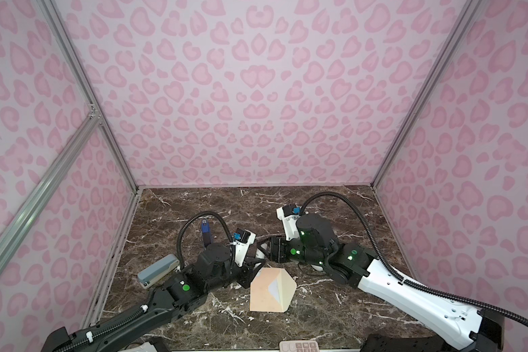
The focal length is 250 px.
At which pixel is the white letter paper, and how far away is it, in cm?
(272, 287), 91.1 cm
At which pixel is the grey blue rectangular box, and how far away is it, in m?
(145, 278), 0.876 m
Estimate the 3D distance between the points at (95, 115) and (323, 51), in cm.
82.5
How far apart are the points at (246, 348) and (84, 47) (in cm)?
108.2
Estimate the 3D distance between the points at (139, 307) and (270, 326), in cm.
48.4
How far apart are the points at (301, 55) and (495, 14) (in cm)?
50.4
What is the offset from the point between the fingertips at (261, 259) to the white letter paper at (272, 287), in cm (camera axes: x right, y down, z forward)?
5.4, 13.9, 17.8
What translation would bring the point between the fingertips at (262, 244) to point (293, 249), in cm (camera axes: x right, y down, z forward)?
6.5, -0.2, -10.7
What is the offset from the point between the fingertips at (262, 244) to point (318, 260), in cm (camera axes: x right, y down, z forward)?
11.2, 1.3, -15.7
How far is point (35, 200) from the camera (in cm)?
65.6
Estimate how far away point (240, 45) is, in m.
0.819
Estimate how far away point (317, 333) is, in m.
0.813
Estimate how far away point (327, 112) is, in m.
0.987
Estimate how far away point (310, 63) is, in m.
0.858
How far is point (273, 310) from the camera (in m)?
0.863
